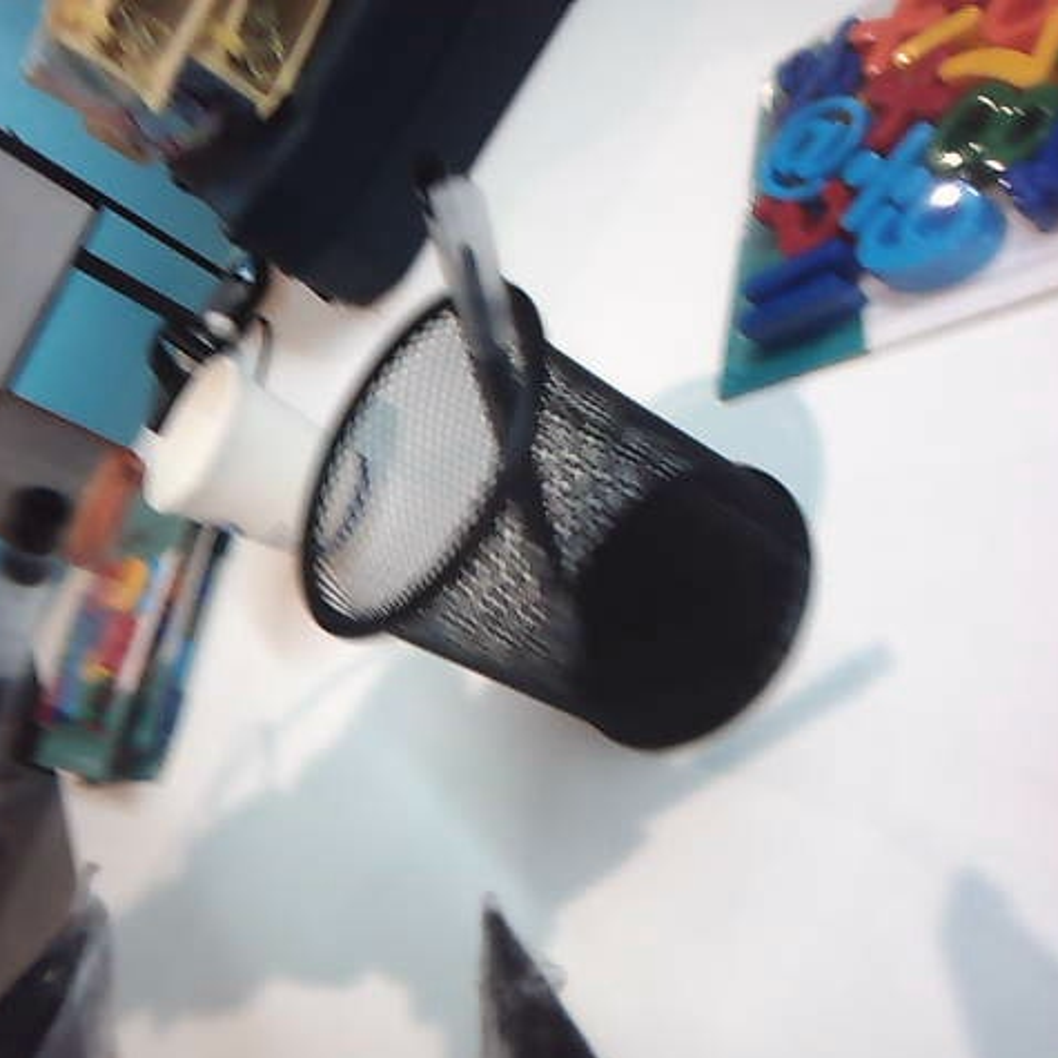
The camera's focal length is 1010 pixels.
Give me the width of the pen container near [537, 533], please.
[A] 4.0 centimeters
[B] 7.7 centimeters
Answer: [B] 7.7 centimeters
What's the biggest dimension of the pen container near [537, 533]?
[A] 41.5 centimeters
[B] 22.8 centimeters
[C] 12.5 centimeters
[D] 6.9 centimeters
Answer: [C] 12.5 centimeters
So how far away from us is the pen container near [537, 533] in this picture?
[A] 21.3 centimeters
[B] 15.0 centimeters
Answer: [A] 21.3 centimeters
